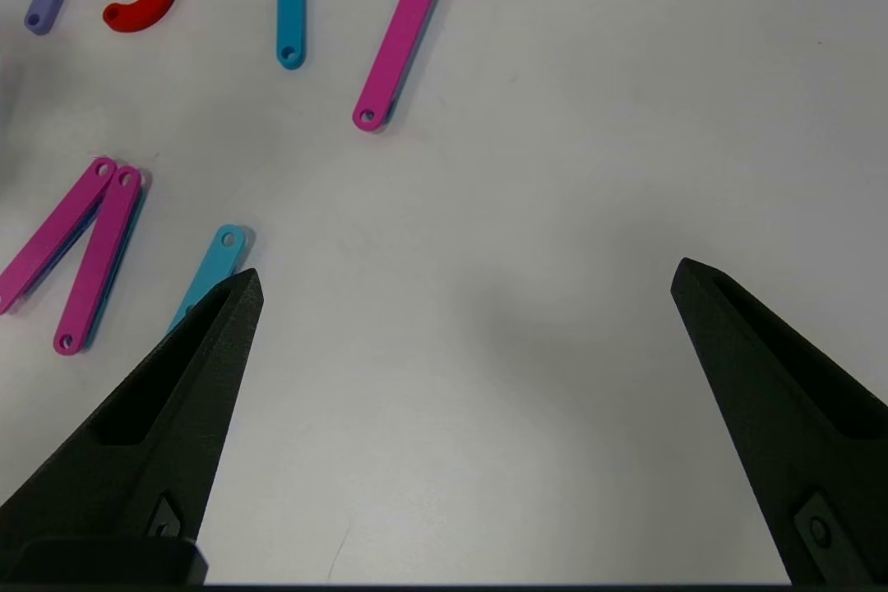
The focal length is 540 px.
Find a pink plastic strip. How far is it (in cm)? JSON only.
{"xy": [124, 190], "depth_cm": 35.1}
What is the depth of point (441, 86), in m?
0.346
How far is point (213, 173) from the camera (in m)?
0.358
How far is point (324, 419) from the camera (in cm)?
31.4
